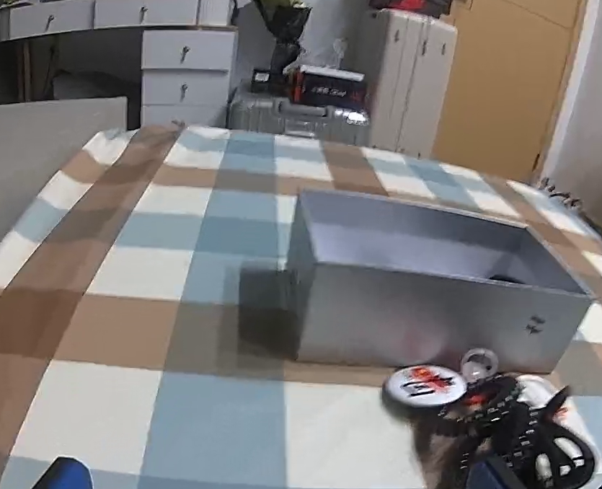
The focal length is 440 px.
pixel [208, 187] observed depth = 17.1 inches
foreground pick, pixel [216, 252] vs pixel [509, 50] = pixel [216, 252]
more remote of pixel [587, 268] and pixel [571, 301] = pixel [587, 268]
